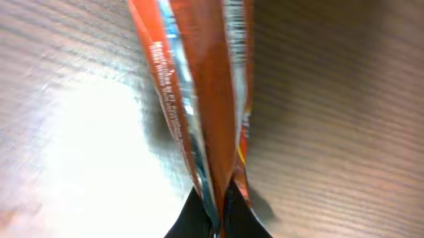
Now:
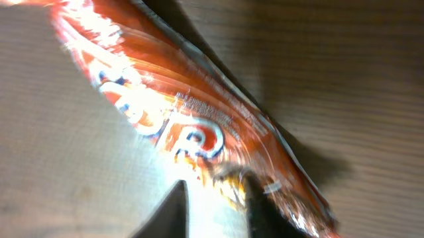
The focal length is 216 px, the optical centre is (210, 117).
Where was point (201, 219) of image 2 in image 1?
out of view
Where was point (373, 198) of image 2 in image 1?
out of view
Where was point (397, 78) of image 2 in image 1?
out of view
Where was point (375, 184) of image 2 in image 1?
out of view
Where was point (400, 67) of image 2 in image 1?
out of view
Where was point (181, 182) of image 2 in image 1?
on the gripper
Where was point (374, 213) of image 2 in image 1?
out of view
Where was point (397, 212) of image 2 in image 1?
out of view
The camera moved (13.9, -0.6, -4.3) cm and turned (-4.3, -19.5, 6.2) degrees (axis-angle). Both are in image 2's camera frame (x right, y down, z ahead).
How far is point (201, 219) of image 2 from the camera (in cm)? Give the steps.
Match in image 1: out of view, so can't triangulate
Depth by eye ≈ 14.9 cm
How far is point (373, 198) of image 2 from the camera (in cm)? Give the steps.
Match in image 1: out of view, so can't triangulate
Depth by eye ≈ 12.4 cm
